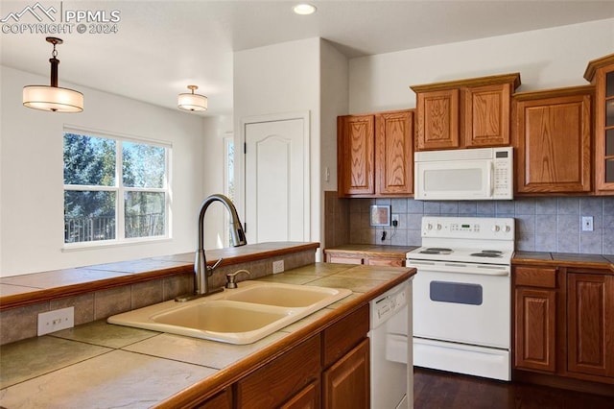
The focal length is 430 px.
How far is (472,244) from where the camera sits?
3.69m

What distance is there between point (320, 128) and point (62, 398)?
10.4 feet

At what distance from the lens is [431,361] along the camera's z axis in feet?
11.0

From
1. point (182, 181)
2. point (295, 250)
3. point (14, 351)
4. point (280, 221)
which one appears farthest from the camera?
point (182, 181)

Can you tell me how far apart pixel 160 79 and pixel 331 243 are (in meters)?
2.82

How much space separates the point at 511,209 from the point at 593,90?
1.06m

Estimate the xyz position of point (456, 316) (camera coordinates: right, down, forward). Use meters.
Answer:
(1.12, 0.84, 3.25)

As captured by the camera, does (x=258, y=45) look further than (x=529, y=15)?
Yes

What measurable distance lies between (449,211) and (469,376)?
1.37 m

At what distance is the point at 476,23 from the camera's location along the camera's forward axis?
11.3 ft

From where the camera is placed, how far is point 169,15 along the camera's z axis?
10.8ft

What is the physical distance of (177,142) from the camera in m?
6.63

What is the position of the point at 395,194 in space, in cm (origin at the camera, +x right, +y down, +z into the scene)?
(79, -9, 382)

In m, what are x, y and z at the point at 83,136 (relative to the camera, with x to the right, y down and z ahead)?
(-2.75, -0.83, 5.32)

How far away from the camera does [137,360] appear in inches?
40.1

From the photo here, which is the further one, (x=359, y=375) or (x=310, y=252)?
(x=310, y=252)

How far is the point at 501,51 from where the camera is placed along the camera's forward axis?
3.70 meters

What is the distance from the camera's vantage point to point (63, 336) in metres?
1.19

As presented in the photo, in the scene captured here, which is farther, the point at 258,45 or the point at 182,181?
the point at 182,181

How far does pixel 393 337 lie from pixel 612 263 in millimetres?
1758

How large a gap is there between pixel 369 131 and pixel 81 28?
8.37ft

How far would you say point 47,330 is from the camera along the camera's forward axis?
1.20 metres

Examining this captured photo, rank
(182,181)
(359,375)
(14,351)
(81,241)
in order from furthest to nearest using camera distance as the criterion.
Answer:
(182,181), (81,241), (359,375), (14,351)
